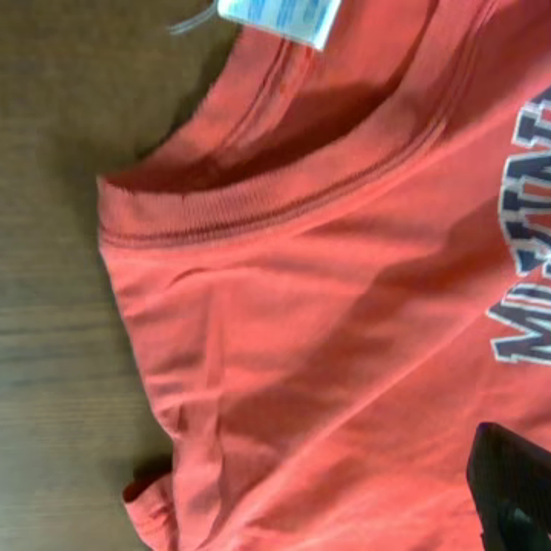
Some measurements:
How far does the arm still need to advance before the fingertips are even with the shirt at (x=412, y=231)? Along where the gripper points, the separation between its tips and the shirt is 4.2 inches.
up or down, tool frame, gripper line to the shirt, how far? In the end effector frame, the vertical misalignment between the approach axis and the shirt is 0.2 inches up.
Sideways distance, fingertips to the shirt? The left/right gap between the gripper fingers and the shirt measures 2.7 inches right.
